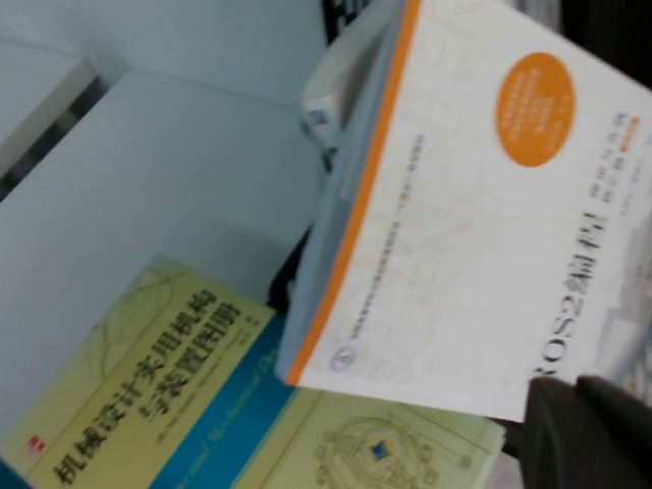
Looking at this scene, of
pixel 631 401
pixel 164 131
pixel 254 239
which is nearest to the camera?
pixel 631 401

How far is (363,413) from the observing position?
1.162 ft

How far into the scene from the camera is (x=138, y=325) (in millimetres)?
421

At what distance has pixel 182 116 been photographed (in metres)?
0.722

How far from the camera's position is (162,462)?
0.364 metres

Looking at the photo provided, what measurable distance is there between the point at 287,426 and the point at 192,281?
0.130 metres

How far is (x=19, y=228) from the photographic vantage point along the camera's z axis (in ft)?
2.217

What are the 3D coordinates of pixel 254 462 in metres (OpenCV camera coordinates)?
(-0.040, 0.116, 0.353)

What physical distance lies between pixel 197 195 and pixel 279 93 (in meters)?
0.142

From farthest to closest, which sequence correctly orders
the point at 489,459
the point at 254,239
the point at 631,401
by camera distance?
1. the point at 254,239
2. the point at 489,459
3. the point at 631,401

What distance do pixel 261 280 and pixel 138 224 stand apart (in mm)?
163

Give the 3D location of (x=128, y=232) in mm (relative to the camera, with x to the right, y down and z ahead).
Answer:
(-200, -26, 637)

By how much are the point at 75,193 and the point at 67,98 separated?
20.9 cm

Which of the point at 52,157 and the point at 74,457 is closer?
the point at 74,457

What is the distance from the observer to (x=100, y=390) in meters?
0.401

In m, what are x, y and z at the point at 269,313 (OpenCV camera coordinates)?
(-0.036, 0.036, 0.404)

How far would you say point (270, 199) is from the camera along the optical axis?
24.41 inches

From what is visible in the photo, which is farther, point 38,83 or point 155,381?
point 38,83

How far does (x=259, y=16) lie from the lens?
1.892ft

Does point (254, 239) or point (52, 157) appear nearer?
point (254, 239)

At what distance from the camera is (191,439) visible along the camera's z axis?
0.368 meters

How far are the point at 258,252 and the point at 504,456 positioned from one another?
29.7cm

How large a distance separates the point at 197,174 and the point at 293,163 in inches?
4.23
